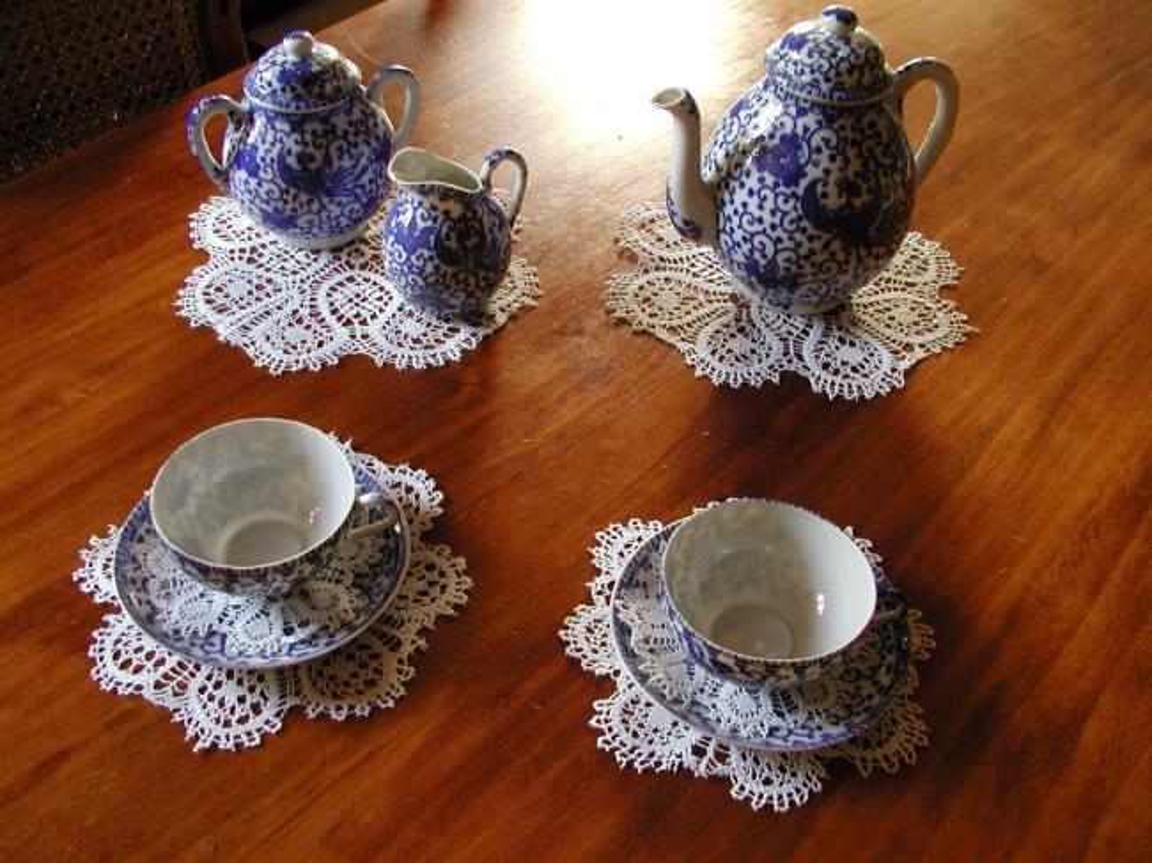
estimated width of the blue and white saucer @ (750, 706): 13.4cm.
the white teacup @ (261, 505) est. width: 8.8cm.
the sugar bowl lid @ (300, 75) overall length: 6.6cm.
